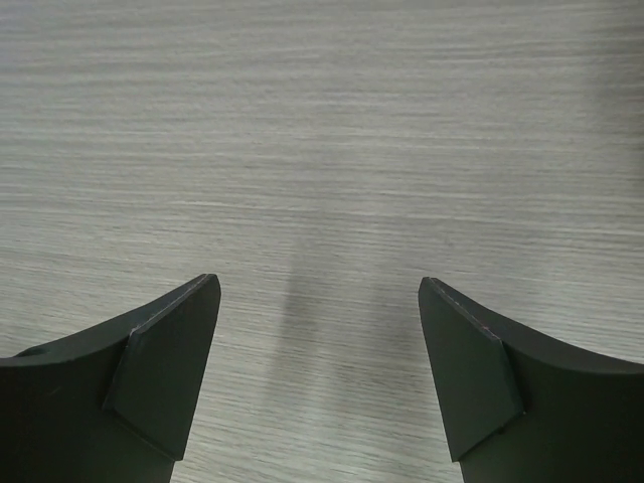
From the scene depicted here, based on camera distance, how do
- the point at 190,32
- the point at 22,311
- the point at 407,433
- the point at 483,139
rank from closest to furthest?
1. the point at 407,433
2. the point at 483,139
3. the point at 22,311
4. the point at 190,32

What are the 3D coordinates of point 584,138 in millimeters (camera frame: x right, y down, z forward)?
(151, -60, 226)

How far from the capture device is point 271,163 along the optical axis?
0.857 ft

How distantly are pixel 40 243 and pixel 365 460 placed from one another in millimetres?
264

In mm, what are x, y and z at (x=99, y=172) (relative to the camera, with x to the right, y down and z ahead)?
(-165, -50, 287)

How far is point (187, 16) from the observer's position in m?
0.309

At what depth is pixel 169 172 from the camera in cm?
27.5

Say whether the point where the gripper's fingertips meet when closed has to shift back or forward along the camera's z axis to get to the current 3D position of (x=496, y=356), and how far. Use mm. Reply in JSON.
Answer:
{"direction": "back", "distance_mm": 65}

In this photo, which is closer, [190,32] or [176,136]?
[176,136]

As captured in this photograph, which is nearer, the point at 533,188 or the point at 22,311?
the point at 533,188

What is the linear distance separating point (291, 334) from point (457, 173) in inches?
5.40

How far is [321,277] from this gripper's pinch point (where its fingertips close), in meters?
0.086

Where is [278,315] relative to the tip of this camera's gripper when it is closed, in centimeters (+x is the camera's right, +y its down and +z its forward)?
(-2.4, 2.6, 8.5)

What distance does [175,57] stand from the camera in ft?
0.985

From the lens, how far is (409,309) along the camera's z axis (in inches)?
8.71

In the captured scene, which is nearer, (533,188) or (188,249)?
(533,188)

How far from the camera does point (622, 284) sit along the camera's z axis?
8.02 inches

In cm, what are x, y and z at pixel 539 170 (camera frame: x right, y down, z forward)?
(12.5, -4.1, 22.6)

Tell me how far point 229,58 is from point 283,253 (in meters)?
0.156

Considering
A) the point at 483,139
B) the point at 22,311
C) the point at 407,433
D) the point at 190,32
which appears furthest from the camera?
the point at 190,32

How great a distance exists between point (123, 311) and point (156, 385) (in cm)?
18.1

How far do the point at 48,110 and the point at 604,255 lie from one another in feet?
1.315

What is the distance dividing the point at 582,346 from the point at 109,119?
0.345 m

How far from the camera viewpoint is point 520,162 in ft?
0.754

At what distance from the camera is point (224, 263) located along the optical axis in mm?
250

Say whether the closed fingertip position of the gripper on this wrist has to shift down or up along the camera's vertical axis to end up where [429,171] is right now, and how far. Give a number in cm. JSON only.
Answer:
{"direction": "up", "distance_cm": 6.0}

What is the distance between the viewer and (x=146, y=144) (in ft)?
0.935
